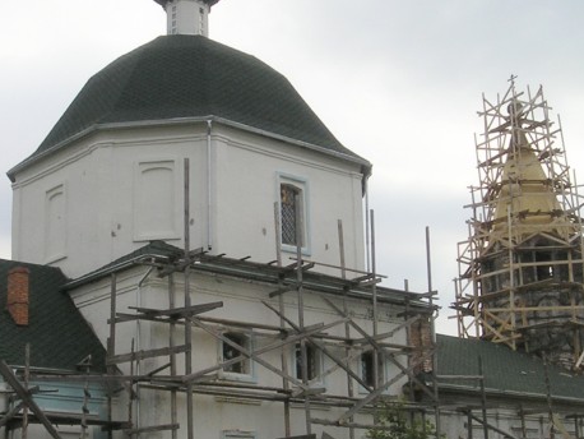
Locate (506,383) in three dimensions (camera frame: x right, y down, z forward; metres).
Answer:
(5.53, 4.22, 27.64)

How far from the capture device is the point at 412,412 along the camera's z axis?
23310mm

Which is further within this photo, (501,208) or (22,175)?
(501,208)

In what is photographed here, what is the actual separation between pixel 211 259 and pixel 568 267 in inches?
784

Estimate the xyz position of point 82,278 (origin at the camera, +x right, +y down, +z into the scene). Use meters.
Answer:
(-4.28, 1.21, 21.61)

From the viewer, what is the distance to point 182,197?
2209cm

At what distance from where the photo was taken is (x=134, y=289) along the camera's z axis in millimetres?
20490

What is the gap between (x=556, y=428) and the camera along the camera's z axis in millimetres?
27596

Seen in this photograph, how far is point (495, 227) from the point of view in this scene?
38.5m

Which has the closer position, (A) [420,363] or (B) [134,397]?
(B) [134,397]

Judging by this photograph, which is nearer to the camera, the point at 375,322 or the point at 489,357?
the point at 375,322

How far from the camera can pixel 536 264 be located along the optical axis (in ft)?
118

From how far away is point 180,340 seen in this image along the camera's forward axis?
20191 mm

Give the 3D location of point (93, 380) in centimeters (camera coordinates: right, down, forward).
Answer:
(-365, 297, 1947)

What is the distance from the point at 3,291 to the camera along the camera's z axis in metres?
21.0

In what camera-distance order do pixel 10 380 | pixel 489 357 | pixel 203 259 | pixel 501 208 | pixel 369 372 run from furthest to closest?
pixel 501 208 → pixel 489 357 → pixel 369 372 → pixel 203 259 → pixel 10 380

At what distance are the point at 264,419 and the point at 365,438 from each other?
8.65ft

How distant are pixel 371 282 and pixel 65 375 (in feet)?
24.3

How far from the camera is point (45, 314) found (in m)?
20.9

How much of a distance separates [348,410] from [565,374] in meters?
12.2

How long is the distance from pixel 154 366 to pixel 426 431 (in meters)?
5.52

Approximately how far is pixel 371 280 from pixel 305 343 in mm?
2322

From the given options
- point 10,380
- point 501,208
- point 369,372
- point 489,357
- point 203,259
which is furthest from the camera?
point 501,208
